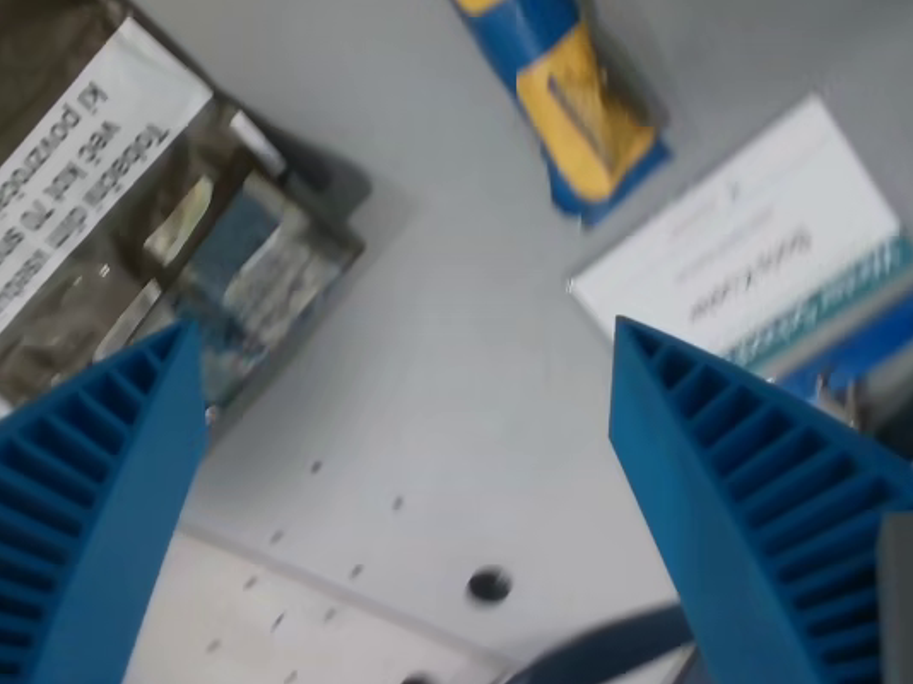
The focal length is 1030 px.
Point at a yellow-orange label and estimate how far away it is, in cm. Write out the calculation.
Pixel: (595, 139)
Edge pixels: (544, 54), (623, 176)
Span in pixels = sqrt((623 - 544)^2 + (176 - 54)^2) = 145 px
Physical span: about 4.7 cm
Distance = focal length * physical span / span in pixels = 1030 * 4.7 / 145 = 33.4 cm
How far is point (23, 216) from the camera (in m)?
0.36
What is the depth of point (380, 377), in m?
0.39
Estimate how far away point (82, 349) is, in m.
0.37
